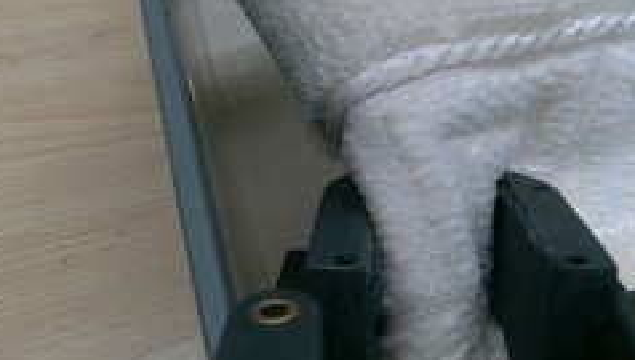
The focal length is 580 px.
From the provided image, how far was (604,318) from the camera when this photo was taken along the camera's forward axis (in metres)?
0.072

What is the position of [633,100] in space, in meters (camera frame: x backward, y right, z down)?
(-0.110, 0.064, -0.016)

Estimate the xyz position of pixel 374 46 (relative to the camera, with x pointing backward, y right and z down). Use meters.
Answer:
(-0.092, 0.009, -0.021)

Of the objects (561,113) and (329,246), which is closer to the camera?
(329,246)

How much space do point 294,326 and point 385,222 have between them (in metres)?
0.028

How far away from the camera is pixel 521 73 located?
0.097 m

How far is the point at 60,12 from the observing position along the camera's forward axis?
0.819 feet

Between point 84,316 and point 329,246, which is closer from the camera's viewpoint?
point 329,246

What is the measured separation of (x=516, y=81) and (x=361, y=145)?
0.096 feet

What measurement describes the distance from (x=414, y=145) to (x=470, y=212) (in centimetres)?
1.5

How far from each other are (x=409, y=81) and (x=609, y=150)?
0.054 meters

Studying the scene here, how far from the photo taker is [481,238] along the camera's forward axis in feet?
0.309

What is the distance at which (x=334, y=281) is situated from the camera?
7.7cm

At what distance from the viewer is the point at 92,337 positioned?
177mm

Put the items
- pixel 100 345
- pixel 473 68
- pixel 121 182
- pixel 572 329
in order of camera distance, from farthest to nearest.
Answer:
pixel 121 182, pixel 100 345, pixel 473 68, pixel 572 329

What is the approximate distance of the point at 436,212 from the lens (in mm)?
91

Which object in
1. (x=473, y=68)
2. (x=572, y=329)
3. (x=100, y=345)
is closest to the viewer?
(x=572, y=329)

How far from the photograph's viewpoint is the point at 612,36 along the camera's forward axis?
103 millimetres

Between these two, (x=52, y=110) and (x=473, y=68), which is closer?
(x=473, y=68)

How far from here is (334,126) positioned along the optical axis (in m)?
0.096

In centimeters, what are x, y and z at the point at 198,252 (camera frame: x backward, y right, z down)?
(-9.4, -1.9, 1.2)

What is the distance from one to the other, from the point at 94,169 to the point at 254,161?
5.5cm

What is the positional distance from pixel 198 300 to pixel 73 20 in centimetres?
20.8
